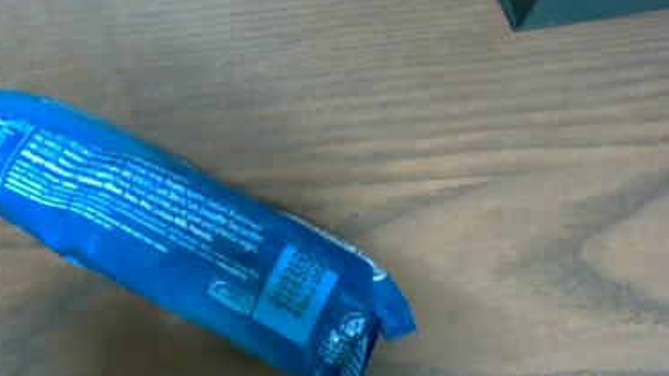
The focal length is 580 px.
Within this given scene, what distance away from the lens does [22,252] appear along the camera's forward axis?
196mm

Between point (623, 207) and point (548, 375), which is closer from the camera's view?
point (548, 375)

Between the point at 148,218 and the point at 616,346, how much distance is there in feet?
0.532

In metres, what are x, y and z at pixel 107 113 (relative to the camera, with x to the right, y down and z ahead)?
(-0.091, -0.030, 0.225)

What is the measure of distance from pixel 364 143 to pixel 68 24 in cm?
13.9

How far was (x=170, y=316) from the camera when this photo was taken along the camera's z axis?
0.193 meters

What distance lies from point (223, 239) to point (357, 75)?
0.360 ft

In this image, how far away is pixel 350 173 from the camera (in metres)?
0.226

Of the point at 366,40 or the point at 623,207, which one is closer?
the point at 623,207

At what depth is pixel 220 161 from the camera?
0.222 m

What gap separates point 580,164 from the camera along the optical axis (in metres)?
0.238

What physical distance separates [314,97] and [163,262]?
0.102 metres

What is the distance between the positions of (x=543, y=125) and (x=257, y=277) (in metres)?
0.142

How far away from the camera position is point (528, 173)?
23.4cm

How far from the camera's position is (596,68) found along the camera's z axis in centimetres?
26.1

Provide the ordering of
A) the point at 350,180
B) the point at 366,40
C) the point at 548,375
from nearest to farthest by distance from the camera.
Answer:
the point at 548,375
the point at 350,180
the point at 366,40

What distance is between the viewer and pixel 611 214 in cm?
23.0

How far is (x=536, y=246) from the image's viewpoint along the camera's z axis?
221 millimetres

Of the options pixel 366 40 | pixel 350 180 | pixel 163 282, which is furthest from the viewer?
pixel 366 40

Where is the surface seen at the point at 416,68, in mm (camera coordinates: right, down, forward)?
(33, -50, 251)

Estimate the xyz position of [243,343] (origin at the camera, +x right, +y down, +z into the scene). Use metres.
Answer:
(-0.027, 0.046, 0.167)

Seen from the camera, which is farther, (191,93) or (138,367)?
(191,93)

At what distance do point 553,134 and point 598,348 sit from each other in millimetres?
84
